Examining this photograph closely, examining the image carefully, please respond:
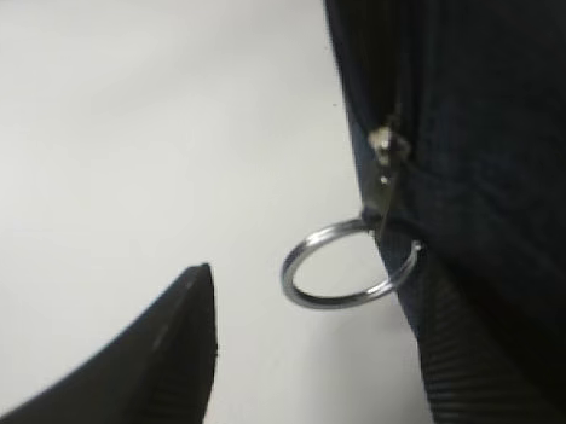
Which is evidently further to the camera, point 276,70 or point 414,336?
point 276,70

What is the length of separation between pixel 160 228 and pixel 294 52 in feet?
0.30

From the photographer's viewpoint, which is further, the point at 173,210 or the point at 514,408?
the point at 173,210

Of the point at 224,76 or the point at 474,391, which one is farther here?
the point at 224,76

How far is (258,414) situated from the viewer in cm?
17.9

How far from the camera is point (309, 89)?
0.23 meters

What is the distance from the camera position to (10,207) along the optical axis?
247 millimetres

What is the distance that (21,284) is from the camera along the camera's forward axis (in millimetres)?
227

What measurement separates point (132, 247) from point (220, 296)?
42 millimetres

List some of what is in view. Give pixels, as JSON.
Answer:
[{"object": "silver zipper ring", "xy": [347, 265]}]

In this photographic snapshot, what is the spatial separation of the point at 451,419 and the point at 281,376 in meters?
0.09

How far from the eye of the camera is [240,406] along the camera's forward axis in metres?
0.18

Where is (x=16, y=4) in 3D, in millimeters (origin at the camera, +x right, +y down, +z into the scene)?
(-138, -108, 315)

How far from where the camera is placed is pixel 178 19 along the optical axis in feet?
0.91

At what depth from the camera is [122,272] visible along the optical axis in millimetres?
217

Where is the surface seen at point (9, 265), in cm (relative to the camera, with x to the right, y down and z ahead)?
(-10.2, 1.9, 23.3)

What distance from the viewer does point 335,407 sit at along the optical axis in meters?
0.17

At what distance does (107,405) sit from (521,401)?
0.05m
